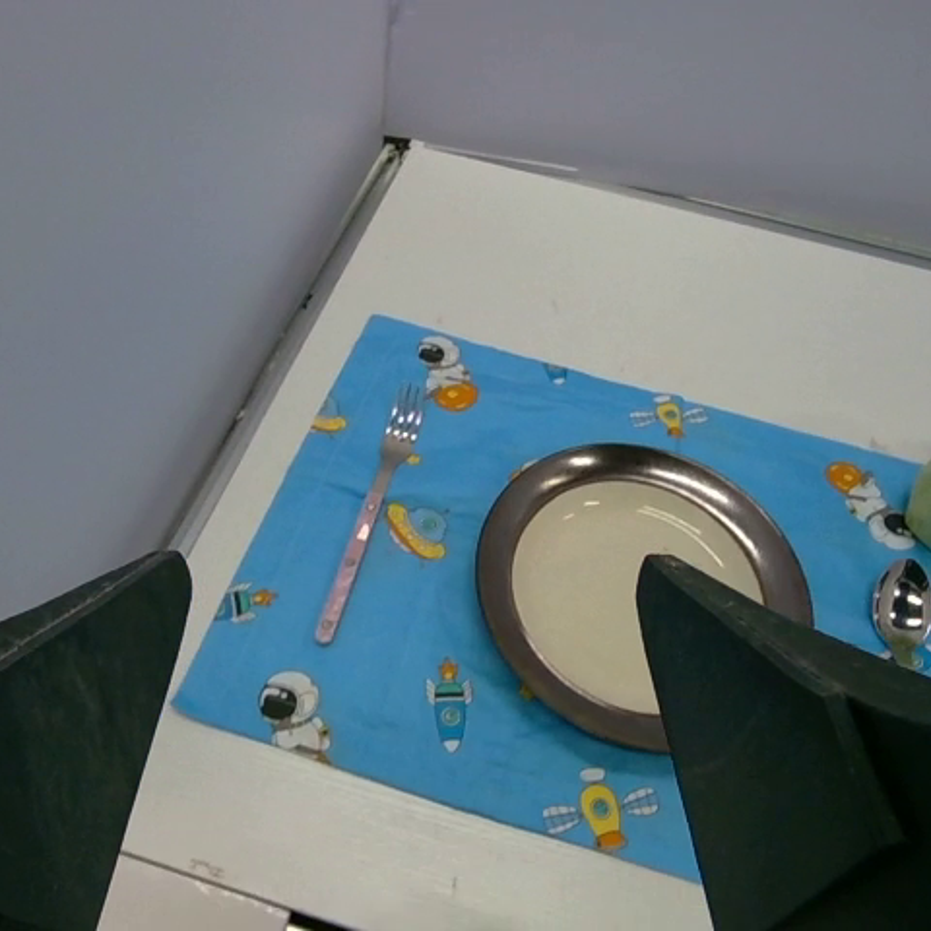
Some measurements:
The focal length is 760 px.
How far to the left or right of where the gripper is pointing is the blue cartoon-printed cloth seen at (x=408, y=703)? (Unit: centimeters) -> Left by 1.6 centimeters.
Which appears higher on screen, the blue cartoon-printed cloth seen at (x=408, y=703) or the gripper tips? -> The gripper tips.
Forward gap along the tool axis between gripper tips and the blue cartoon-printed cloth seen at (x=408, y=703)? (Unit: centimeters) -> 10.8 centimeters.
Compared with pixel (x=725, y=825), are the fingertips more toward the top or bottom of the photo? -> Top.
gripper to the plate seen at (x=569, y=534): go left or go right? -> Right.
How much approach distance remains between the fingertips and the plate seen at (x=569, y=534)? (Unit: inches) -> 8.9 inches.
